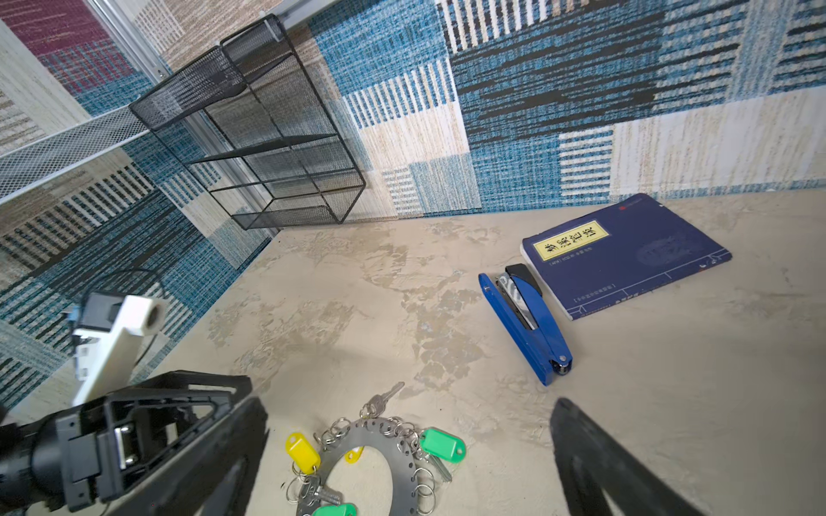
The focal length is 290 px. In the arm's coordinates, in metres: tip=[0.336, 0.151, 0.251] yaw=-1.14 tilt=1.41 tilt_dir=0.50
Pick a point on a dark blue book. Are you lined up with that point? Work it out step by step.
Dark blue book: pixel (621, 251)
Where the gripper would land if lowered vertically: below the picture
Gap right in the picture ≈ 0.213 m
Gap up in the picture ≈ 0.252 m
Picture right, in the arm's axes = (cos(yaw), sin(yaw)) = (cos(-1.14), sin(-1.14)) = (0.418, -0.909)
Picture up, in the arm's axes = (-sin(yaw), cos(yaw)) = (0.909, 0.418)
Move = gap right × picture right + gap up × picture up = 0.213 × (0.418, -0.909) + 0.252 × (0.909, 0.418) = (0.318, -0.088) m
Goal = tip + move = (0.336, 0.151) + (0.318, -0.088) = (0.654, 0.063) m
Length of the move = √(0.318² + (-0.088)²) = 0.330 m
Lined up (within 0.02 m)? 0.330 ≥ 0.02, so no
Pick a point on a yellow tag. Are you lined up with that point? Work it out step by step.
Yellow tag: pixel (586, 233)
Where the gripper would land if lowered vertically: below the picture
Gap right in the picture ≈ 0.190 m
Gap up in the picture ≈ 0.294 m
Picture right, in the arm's axes = (cos(yaw), sin(yaw)) = (cos(-1.14), sin(-1.14)) = (0.418, -0.909)
Picture up, in the arm's axes = (-sin(yaw), cos(yaw)) = (0.909, 0.418)
Move = gap right × picture right + gap up × picture up = 0.190 × (0.418, -0.909) + 0.294 × (0.909, 0.418) = (0.347, -0.050) m
Goal = tip + move = (0.336, 0.151) + (0.347, -0.050) = (0.683, 0.101) m
Length of the move = √(0.347² + (-0.050)²) = 0.351 m
Lined up (within 0.02 m)? 0.351 ≥ 0.02, so no
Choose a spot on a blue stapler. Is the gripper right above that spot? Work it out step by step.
Blue stapler: pixel (514, 294)
Where the gripper would land if lowered vertically: below the picture
Gap right in the picture ≈ 0.071 m
Gap up in the picture ≈ 0.223 m
Picture right, in the arm's axes = (cos(yaw), sin(yaw)) = (cos(-1.14), sin(-1.14)) = (0.418, -0.909)
Picture up, in the arm's axes = (-sin(yaw), cos(yaw)) = (0.909, 0.418)
Move = gap right × picture right + gap up × picture up = 0.071 × (0.418, -0.909) + 0.223 × (0.909, 0.418) = (0.232, 0.029) m
Goal = tip + move = (0.336, 0.151) + (0.232, 0.029) = (0.568, 0.180) m
Length of the move = √(0.232² + 0.029²) = 0.234 m
Lined up (within 0.02 m)? 0.234 ≥ 0.02, so no
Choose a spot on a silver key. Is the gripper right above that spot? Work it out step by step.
Silver key: pixel (428, 457)
Where the gripper would land if lowered vertically: below the picture
Gap right in the picture ≈ -0.065 m
Gap up in the picture ≈ 0.077 m
Picture right, in the arm's axes = (cos(yaw), sin(yaw)) = (cos(-1.14), sin(-1.14)) = (0.418, -0.909)
Picture up, in the arm's axes = (-sin(yaw), cos(yaw)) = (0.909, 0.418)
Move = gap right × picture right + gap up × picture up = -0.065 × (0.418, -0.909) + 0.077 × (0.909, 0.418) = (0.043, 0.091) m
Goal = tip + move = (0.336, 0.151) + (0.043, 0.091) = (0.379, 0.242) m
Length of the move = √(0.043² + 0.091²) = 0.101 m
Lined up (within 0.02 m)? 0.101 ≥ 0.02, so no
